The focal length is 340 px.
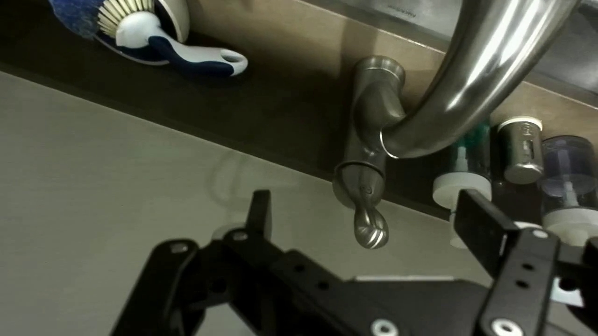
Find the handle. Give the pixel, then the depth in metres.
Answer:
[370,229], 0.250 metres

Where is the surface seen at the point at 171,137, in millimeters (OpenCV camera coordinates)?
(-160, -40, 424)

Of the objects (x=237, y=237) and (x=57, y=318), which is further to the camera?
(x=57, y=318)

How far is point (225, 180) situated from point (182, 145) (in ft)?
0.231

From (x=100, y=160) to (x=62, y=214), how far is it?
0.228 feet

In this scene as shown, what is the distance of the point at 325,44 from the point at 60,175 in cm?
33.0

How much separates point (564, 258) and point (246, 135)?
14.39 inches

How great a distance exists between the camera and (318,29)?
37.5cm

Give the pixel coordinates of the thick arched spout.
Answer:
(481, 78)

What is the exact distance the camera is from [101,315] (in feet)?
1.109

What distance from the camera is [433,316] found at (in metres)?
0.082

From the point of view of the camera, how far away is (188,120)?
427 mm

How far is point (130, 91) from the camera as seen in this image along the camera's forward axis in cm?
42.4

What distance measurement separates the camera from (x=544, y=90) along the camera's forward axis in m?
0.367

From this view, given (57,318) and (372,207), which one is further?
(57,318)

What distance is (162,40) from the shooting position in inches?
14.58

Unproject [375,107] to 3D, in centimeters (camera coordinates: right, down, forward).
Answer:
(6.6, -5.4, 30.3)

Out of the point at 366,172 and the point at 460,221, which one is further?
the point at 366,172

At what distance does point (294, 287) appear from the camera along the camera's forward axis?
0.276 ft
